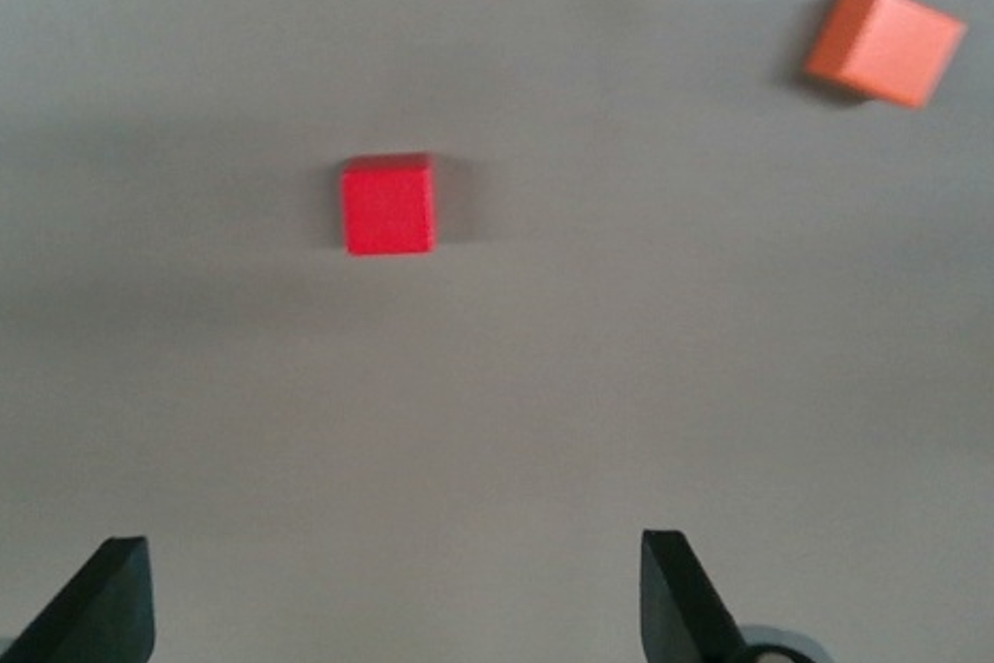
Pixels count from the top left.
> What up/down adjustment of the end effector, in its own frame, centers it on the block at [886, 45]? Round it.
up: 5 inches
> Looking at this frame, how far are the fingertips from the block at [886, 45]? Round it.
16 inches
